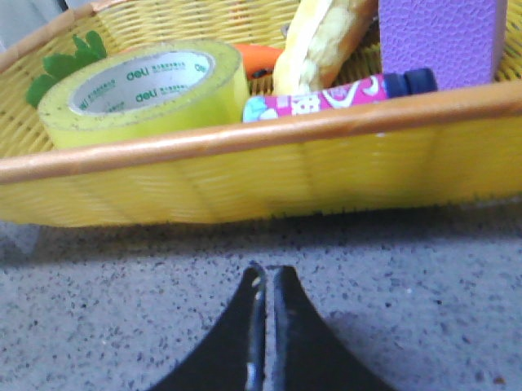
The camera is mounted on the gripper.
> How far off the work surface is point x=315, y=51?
~1.5 inches
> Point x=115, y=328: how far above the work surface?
~0.0 inches
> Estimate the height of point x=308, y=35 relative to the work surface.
~1.8 inches
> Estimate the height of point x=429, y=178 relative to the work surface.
~1.4 inches
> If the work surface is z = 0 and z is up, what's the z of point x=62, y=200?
~1.6 inches
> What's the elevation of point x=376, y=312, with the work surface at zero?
~0.0 inches
